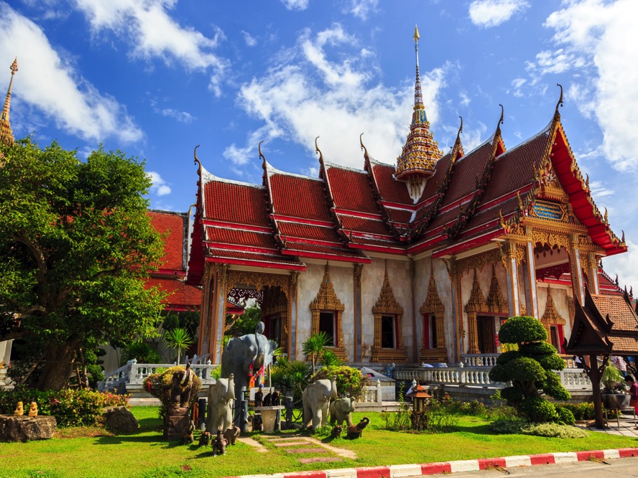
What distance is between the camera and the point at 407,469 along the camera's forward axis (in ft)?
19.4

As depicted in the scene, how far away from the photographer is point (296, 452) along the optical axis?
668 cm

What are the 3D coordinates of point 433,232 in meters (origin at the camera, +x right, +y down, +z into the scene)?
(4.01, -0.21, 17.75)

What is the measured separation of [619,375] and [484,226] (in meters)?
5.45

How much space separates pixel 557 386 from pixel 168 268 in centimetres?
1810

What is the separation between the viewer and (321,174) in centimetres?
2119

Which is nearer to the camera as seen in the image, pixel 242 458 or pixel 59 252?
pixel 242 458

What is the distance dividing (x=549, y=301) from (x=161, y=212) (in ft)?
64.0

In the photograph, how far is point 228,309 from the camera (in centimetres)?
2035

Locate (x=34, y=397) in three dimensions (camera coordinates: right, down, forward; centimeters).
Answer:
(-481, 270, 872)

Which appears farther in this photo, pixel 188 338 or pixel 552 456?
pixel 188 338

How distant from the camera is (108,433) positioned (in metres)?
8.47

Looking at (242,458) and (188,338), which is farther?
(188,338)

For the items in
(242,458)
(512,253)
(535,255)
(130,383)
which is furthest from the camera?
(535,255)

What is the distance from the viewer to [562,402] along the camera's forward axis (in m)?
11.1

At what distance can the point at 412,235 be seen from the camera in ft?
61.9

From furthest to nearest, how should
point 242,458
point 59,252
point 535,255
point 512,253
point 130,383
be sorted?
point 535,255
point 512,253
point 130,383
point 59,252
point 242,458

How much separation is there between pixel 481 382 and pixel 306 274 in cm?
707

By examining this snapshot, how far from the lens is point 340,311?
694 inches

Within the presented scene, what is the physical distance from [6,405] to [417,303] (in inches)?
515

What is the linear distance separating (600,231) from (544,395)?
7376 mm

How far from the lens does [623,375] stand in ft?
46.5

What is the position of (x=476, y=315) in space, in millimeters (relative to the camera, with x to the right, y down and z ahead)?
(5214, 2528, 16757)
